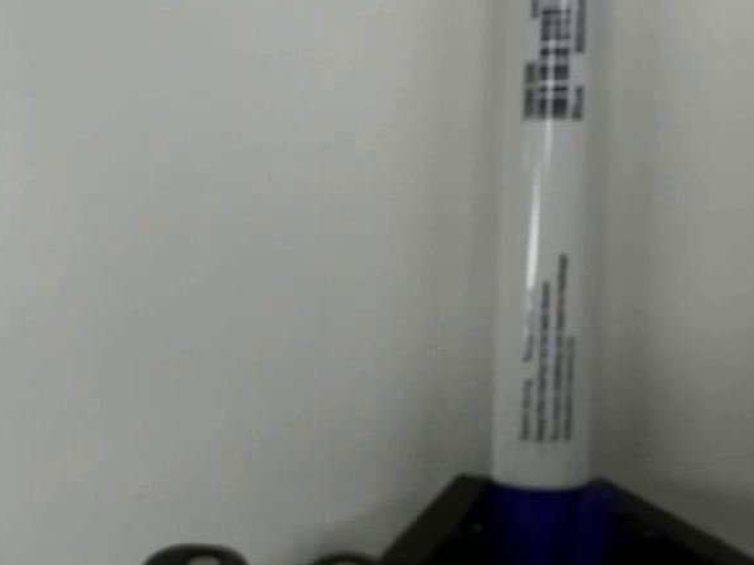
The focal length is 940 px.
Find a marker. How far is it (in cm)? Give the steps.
Position in the image: (546, 507)
Edges: (497, 331), (595, 331)
Size in the image = 595 - 497 = 98 px
Real size ≈ 1.5 cm
Distance from the camera = focal length * real size / size in the image = 940 * 1.5 / 98 = 14.4 cm
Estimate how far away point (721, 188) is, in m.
0.161
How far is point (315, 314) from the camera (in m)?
0.173
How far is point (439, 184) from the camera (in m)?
0.166
